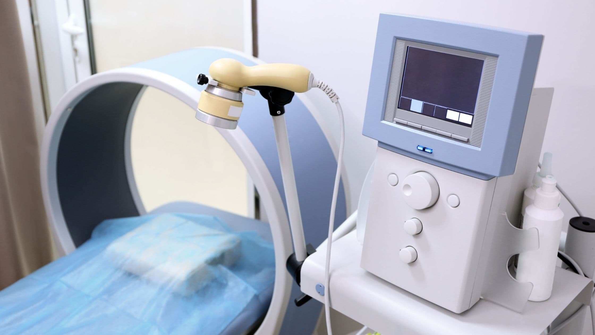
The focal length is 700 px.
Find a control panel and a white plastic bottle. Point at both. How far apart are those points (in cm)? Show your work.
Control panel: pixel (425, 229), depth ≈ 91.8 cm
White plastic bottle: pixel (547, 240), depth ≈ 92.3 cm
Gap in the image plane ≈ 16.2 cm
Depth gap = 92.3 - 91.8 = 0.5 cm
Distance = sqrt(gap in the image plane^2 + depth gap^2) = sqrt(16.2^2 + 0.5^2) = 16.2 cm
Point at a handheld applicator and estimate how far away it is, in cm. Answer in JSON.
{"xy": [238, 82], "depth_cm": 93.7}
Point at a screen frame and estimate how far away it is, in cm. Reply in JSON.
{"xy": [500, 104], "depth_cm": 81.2}
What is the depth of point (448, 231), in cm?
89.8
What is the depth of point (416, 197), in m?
0.897
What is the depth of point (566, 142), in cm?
129.8
